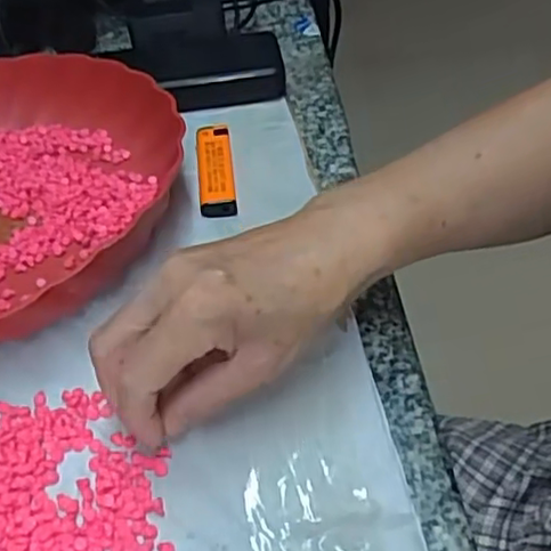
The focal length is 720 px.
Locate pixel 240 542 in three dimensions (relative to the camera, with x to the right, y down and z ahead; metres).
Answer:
(-0.016, 0.117, 0.320)

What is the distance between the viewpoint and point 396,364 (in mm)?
387

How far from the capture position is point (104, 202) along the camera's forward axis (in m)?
0.457

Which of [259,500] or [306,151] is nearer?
[259,500]

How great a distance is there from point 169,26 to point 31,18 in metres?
0.131

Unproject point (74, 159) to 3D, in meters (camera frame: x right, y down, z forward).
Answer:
(-0.141, -0.082, 0.498)

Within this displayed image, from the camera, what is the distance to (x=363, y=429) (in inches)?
14.15

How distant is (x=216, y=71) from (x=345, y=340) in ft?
0.799

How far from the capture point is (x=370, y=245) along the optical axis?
337 mm

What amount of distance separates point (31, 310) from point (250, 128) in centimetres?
22.9

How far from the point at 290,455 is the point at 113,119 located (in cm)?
27.6

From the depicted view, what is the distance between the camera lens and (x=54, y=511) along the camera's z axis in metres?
0.331

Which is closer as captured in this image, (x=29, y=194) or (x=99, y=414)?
(x=99, y=414)

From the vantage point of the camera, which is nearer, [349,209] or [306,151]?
[349,209]

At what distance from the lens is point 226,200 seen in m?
0.449

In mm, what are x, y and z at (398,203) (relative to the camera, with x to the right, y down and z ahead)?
(58, -34, 345)

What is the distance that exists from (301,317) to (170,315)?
5.8 centimetres

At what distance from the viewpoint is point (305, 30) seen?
24.52 inches

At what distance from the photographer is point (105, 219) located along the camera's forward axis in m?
0.447

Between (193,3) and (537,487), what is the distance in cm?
42.3

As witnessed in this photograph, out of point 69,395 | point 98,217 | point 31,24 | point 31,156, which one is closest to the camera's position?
point 69,395

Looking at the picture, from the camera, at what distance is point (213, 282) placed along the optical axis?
30.7 cm

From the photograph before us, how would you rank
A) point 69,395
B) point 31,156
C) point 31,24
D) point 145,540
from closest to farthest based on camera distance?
1. point 145,540
2. point 69,395
3. point 31,156
4. point 31,24
